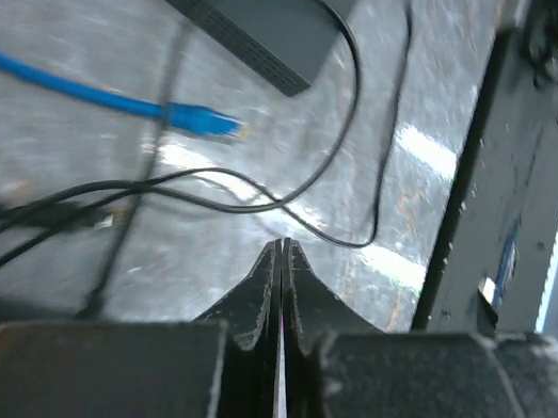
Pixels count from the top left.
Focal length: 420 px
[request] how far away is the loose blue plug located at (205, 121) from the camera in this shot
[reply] 8.2in.
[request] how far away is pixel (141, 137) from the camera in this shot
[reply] 8.1in.
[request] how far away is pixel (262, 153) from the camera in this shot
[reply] 9.2in.
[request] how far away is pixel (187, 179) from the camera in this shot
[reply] 8.5in.
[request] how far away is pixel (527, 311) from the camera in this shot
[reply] 13.0in.
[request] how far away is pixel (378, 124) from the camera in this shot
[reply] 10.7in.
